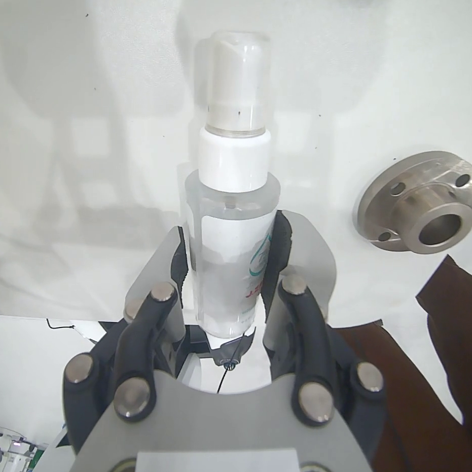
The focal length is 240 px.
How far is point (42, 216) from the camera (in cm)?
14.1
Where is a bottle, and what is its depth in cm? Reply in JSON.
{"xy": [232, 194], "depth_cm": 8.7}
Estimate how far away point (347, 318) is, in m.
0.193
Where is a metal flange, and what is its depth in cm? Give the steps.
Pixel: (418, 207)
Edges: (414, 252), (424, 152)
Apparent size = √((424 - 414)² + (252 - 152)²) = 100 px
Physical size ≈ 4.6 cm
Distance from the camera = focal length · physical size / apparent size = 240 · 4.6 / 100 = 11.0 cm
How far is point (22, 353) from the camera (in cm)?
168.0
